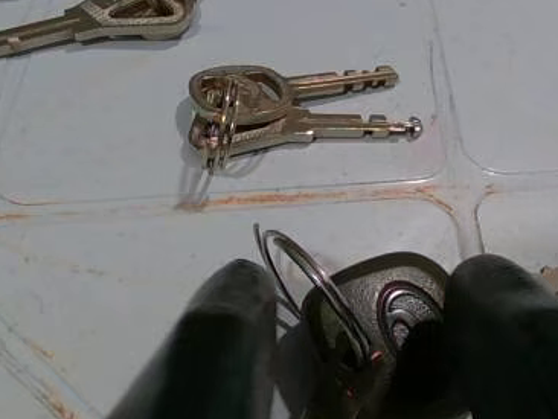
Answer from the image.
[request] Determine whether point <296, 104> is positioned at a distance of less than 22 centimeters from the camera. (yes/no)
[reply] yes
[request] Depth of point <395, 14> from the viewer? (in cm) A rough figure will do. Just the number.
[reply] 18
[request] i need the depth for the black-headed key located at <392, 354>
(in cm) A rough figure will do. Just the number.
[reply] 10
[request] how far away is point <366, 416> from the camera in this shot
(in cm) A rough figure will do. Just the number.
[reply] 10
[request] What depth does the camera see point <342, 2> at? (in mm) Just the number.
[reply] 177
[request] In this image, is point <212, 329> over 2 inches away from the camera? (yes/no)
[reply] yes
